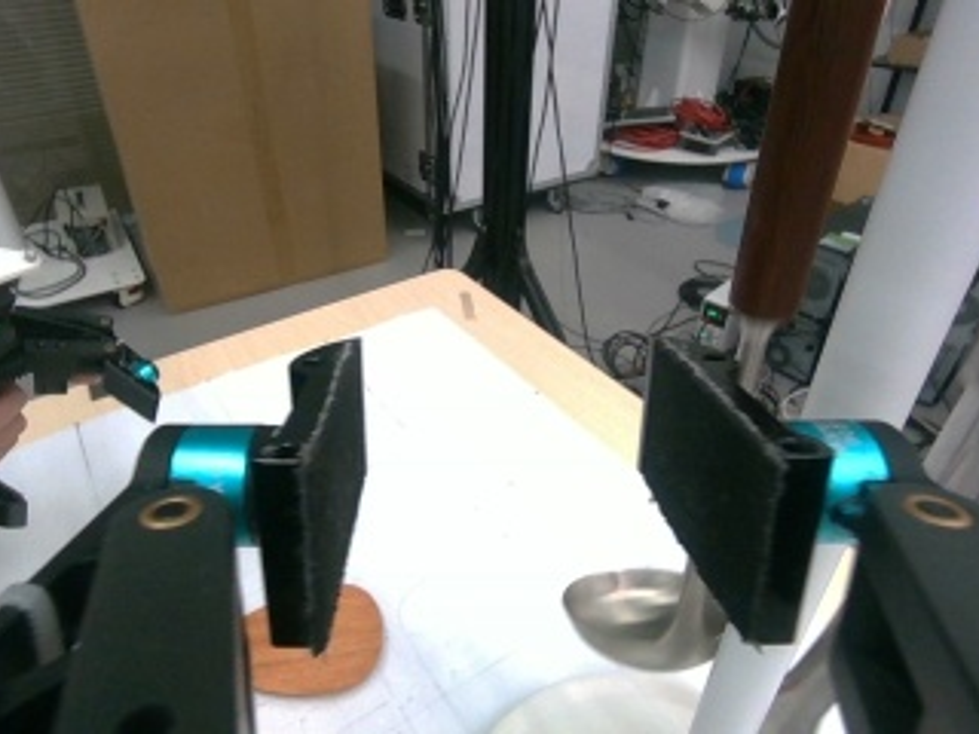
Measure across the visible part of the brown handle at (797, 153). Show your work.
Actual size ≈ 1.6 cm
Edge pixels: (763, 144), (840, 165)
Size in pixels = sqrt((840 - 763)^2 + (165 - 144)^2) = 80 px
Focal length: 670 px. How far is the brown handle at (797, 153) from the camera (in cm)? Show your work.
Depth = focal length * actual size / size in pixels = 670 * 1.6 / 80 = 13.4 cm
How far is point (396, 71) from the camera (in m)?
2.331
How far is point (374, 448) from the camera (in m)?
0.578
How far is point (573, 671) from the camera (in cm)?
40.6
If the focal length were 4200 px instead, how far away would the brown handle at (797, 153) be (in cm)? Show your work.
Depth = focal length * actual size / size in pixels = 4200 * 1.6 / 80 = 84.0 cm
